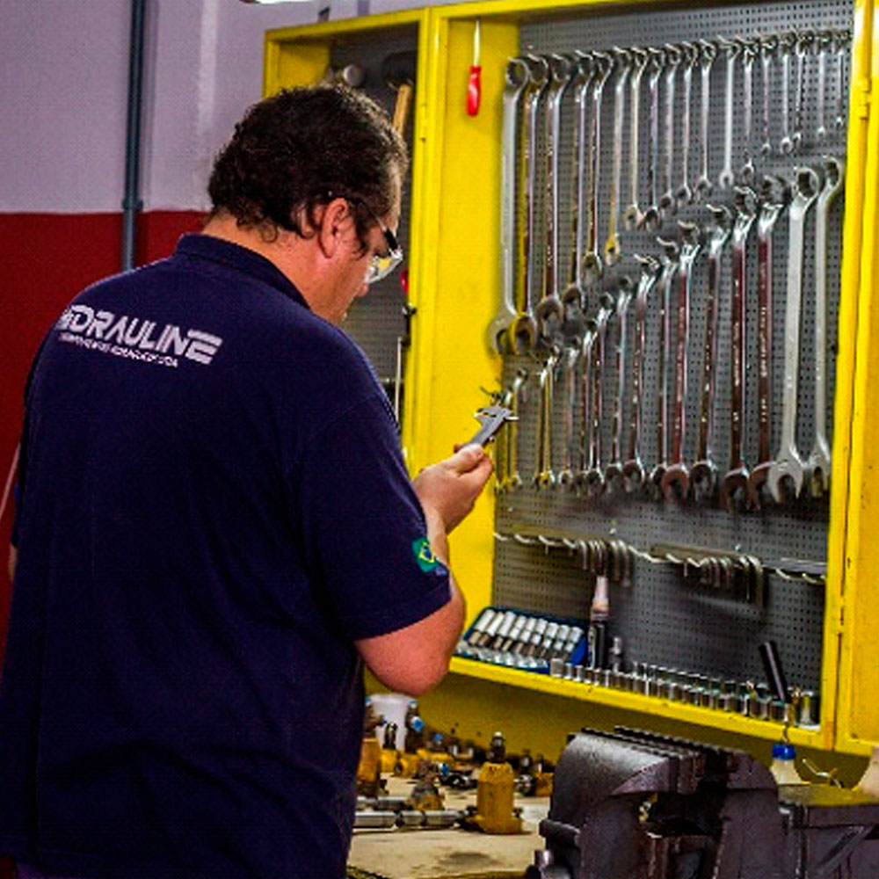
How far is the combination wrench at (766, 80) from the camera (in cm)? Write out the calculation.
Opposite edges: (768, 35), (767, 154)
True size across the line of sight ≈ 21.1 cm
Apparent size = √((768 - 767)² + (154 - 35)²) = 119 px
Focal length ≈ 3060 px
Distance = focal length · true size / apparent size = 3060 · 21.1 / 119 = 542.6 cm
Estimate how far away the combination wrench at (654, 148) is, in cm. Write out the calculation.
Opposite edges: (657, 51), (651, 224)
True size across the line of sight ≈ 32.7 cm
Apparent size = √((657 - 651)² + (224 - 51)²) = 173 px
Distance = focal length · true size / apparent size = 3060 · 32.7 / 173 = 578.4 cm
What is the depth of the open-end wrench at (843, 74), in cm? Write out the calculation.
Opposite edges: (842, 29), (842, 130)
True size across the line of sight ≈ 17.4 cm
Apparent size = 130 - 29 = 101 px
Distance = focal length · true size / apparent size = 3060 · 17.4 / 101 = 527.2 cm
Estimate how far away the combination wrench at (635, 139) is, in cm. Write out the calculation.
Opposite edges: (639, 49), (632, 226)
True size across the line of sight ≈ 33.8 cm
Apparent size = √((639 - 632)² + (226 - 49)²) = 177 px
Distance = focal length · true size / apparent size = 3060 · 33.8 / 177 = 584.3 cm
